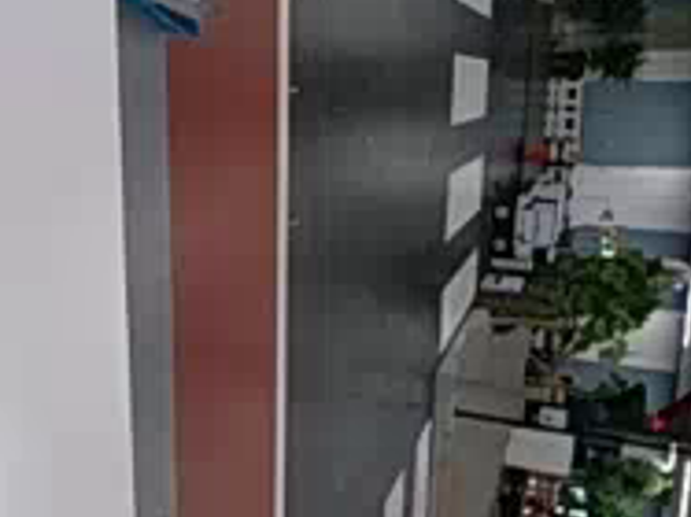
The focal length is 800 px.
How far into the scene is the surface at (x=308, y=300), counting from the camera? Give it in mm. ~3579 mm.
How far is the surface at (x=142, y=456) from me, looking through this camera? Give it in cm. ~222.4 cm.
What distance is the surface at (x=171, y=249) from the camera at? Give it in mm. ~2317 mm.
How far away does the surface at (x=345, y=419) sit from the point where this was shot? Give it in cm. ~428.0 cm.
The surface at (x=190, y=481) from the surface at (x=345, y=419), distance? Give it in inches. ~70.7 in.
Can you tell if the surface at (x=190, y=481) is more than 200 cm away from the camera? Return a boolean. True
